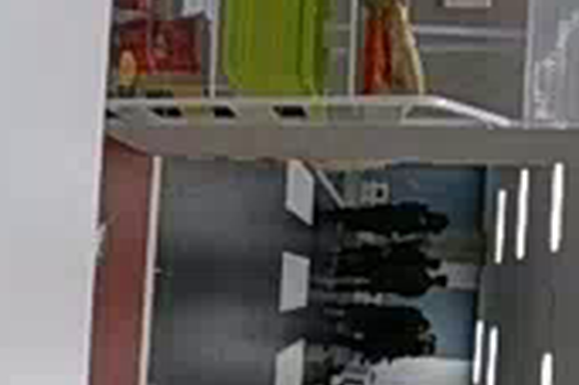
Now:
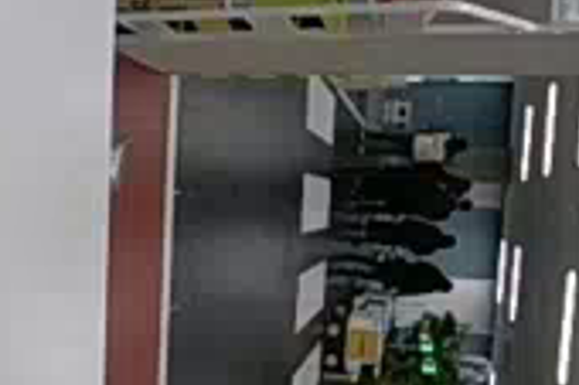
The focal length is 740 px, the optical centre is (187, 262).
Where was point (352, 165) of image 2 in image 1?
[330, 244]
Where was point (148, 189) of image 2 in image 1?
[129, 268]
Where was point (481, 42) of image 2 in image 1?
[456, 134]
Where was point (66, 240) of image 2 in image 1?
[49, 338]
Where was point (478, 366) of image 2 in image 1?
out of view
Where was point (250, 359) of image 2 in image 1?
out of view
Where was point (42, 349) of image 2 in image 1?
out of view
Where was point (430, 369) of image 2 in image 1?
out of view
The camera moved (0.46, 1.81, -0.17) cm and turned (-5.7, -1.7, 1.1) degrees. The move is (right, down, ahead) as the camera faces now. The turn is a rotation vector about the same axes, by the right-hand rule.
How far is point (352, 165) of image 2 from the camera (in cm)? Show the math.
In image 1: (330, 244)
Lens distortion: small
Without the rotation = (330, 244) rotated by (5.7, 1.7, -1.1) degrees = (353, 167)
Shift in y = 167 - 165 = 2 px, too small to triangulate
Depth ≈ 830.2 cm
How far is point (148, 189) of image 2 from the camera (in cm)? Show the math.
In image 1: (129, 268)
Lens distortion: small
Without the rotation = (129, 268) rotated by (5.7, 1.7, -1.1) degrees = (150, 195)
Shift in y = 195 - 189 = 6 px, too small to triangulate
Depth ≈ 294.9 cm
